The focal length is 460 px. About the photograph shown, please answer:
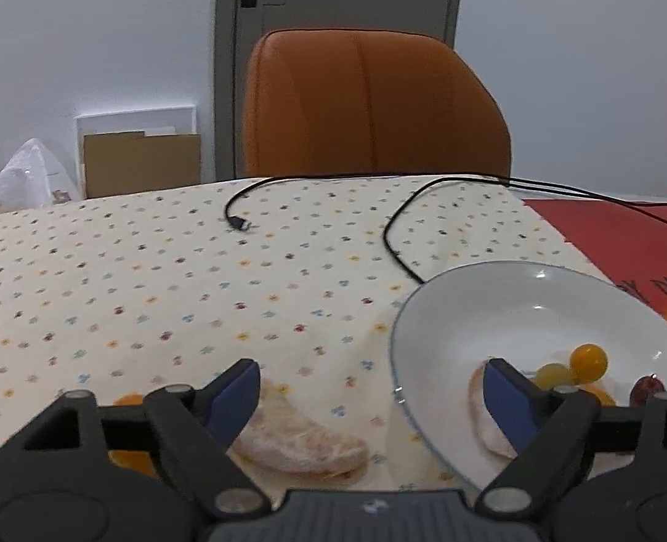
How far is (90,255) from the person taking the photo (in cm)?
35.4

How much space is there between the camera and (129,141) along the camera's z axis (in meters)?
1.45

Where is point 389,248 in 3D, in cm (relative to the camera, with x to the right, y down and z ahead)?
(4.6, -1.9, 37.9)

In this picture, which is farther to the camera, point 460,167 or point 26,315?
point 460,167

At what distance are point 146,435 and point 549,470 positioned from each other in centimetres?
8.1

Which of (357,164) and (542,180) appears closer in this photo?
(357,164)

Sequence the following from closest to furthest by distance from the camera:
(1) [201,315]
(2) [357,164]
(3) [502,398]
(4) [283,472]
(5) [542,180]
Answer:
(3) [502,398]
(4) [283,472]
(1) [201,315]
(2) [357,164]
(5) [542,180]

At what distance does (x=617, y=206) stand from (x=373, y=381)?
44.2 cm

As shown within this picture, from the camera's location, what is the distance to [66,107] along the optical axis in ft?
4.50

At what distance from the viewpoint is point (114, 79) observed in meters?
1.37

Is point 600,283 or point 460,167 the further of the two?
point 460,167

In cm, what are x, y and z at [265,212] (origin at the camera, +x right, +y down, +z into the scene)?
(-6.4, -5.5, 43.0)

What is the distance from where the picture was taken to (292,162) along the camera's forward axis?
20.96 inches

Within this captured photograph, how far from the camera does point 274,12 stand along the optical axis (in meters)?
1.38

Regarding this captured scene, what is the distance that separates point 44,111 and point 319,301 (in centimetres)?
158.2

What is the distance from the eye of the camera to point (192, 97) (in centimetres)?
148.0

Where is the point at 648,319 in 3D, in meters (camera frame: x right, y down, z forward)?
(0.215, 0.035, 0.262)

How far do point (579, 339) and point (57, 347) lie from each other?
0.35 meters

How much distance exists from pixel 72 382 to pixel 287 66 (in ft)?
1.48

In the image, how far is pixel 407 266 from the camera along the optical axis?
1.159ft

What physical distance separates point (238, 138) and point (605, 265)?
1.43 meters

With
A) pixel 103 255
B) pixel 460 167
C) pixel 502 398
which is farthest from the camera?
pixel 460 167

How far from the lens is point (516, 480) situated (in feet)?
0.21
